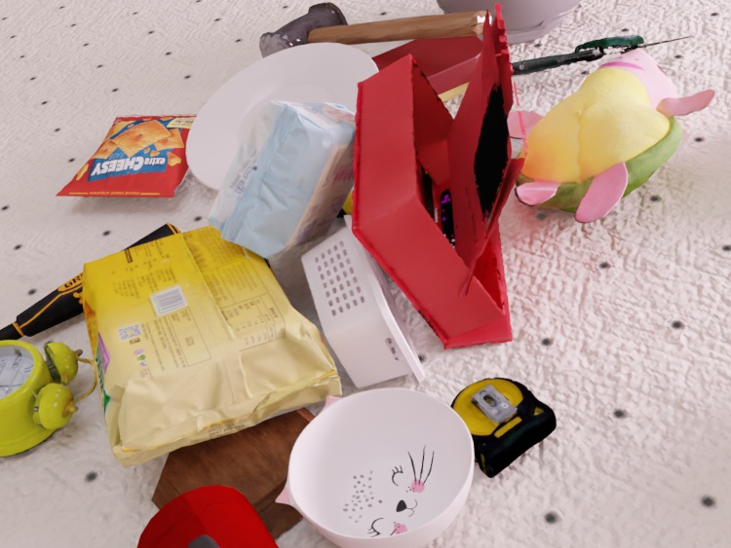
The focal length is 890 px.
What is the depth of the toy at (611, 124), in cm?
75.3
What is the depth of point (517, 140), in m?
0.83
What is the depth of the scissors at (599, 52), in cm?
86.9
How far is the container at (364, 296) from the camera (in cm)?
66.8
